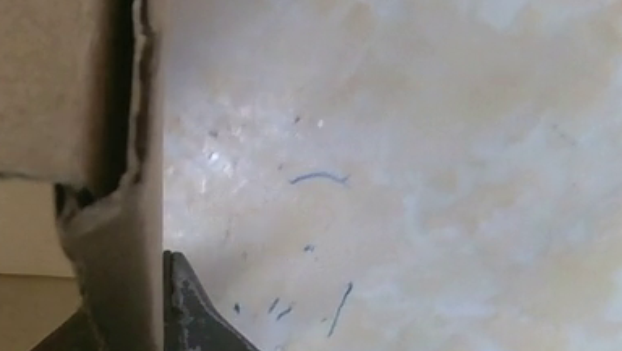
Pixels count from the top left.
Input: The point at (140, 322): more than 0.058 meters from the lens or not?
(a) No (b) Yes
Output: (b)
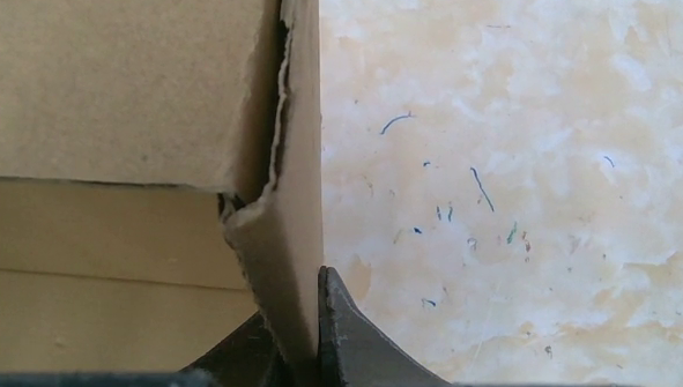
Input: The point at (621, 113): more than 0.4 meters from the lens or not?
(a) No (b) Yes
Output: (a)
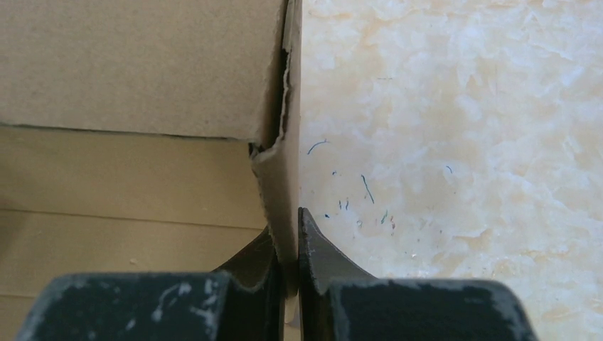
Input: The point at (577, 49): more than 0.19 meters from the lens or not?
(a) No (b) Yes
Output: (b)
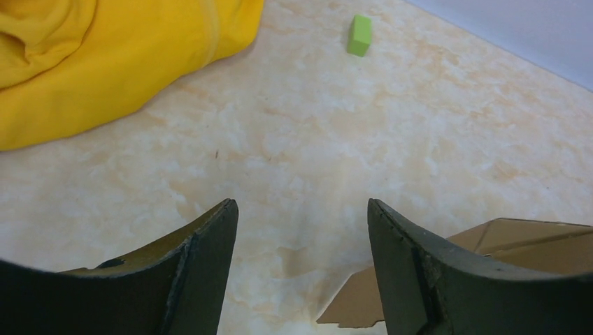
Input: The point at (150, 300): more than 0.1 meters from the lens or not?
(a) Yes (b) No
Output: (b)
